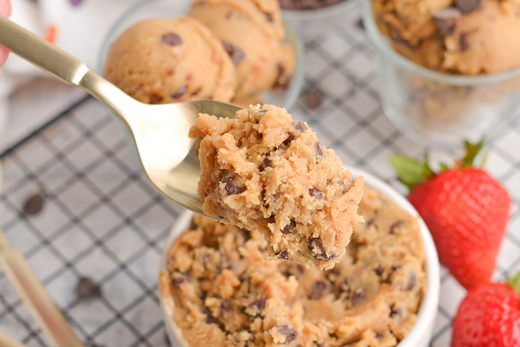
Measured along its longest side, the scoop of cookie dough at (x=277, y=184) is about 5.1 centimetres.
The longest visible dimension of the red strawberry at (x=459, y=213) is 4.6 centimetres.
The physical width of the red strawberry at (x=459, y=213) comes out to 2.9 centimetres.
Seen from the camera, the scoop of cookie dough at (x=277, y=184) lies at a depth of 20.5 centimetres.
